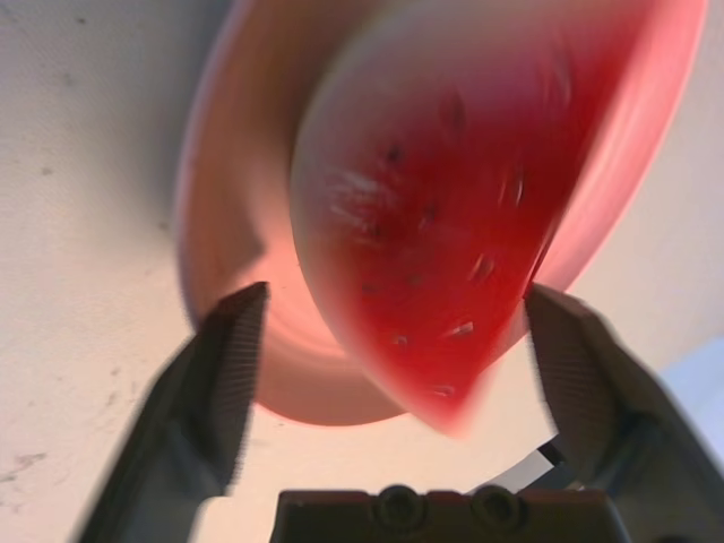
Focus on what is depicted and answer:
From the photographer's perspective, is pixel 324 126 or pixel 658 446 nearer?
pixel 658 446

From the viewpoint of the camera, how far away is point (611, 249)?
0.25m

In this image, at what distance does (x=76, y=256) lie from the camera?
0.369 ft

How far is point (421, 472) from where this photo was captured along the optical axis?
290 millimetres

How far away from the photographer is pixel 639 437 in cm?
7.5

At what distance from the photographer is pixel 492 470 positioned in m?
0.36

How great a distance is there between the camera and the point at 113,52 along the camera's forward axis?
9.3cm

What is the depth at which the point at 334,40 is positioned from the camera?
105 millimetres

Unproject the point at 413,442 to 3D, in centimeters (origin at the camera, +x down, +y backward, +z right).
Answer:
(10.1, -26.1, 3.4)

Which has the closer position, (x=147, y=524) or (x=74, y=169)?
(x=147, y=524)

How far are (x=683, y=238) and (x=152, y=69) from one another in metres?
0.32

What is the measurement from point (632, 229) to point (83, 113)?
0.26m

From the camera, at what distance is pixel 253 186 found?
11.6 centimetres

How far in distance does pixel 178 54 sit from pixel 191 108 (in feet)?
0.04

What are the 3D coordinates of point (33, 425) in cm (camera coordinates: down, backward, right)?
(4.7, -13.4, -9.8)

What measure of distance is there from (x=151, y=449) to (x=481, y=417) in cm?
25.6

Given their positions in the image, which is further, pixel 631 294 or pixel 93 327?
pixel 631 294

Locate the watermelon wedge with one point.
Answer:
(440, 192)
